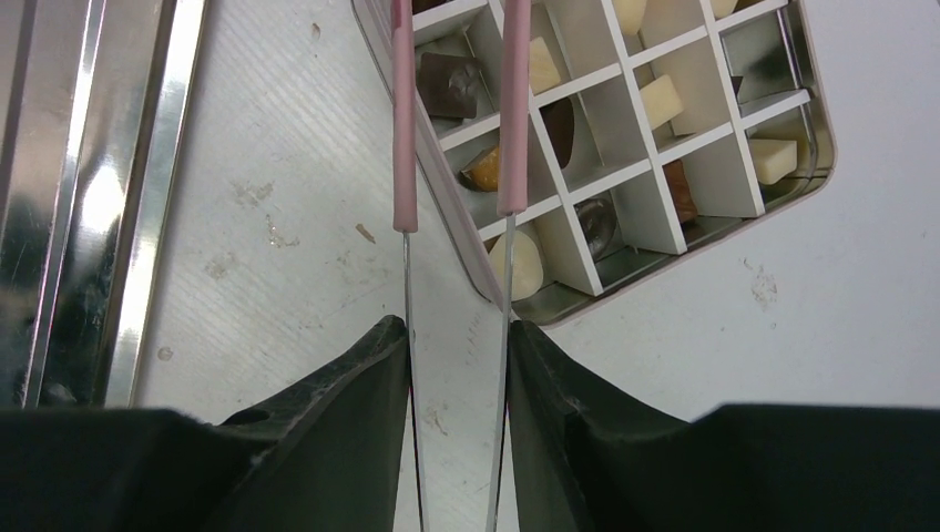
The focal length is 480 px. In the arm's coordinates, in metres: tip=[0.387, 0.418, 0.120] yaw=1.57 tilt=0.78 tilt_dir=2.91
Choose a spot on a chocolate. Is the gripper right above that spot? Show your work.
Chocolate: at (448, 72)
Going straight down, the gripper lands at: (415, 276)
Error right in the picture ≈ 0.012 m
Error up in the picture ≈ 0.094 m
Picture right, in the arm's axes = (cos(yaw), sin(yaw)) = (cos(1.57), sin(1.57)) = (0.001, 1.000)
Picture up, in the arm's axes = (-sin(yaw), cos(yaw)) = (-1.000, 0.001)
Move = error right * picture right + error up * picture up = 0.012 * (0.001, 1.000) + 0.094 * (-1.000, 0.001) = (-0.094, 0.012) m
Goal = tip + move = (0.387, 0.418) + (-0.094, 0.012) = (0.293, 0.430) m
Distance to move = sqrt((-0.094)^2 + 0.012^2) = 0.095 m
Lined up (within 0.02 m)? 0.095 >= 0.02, so no
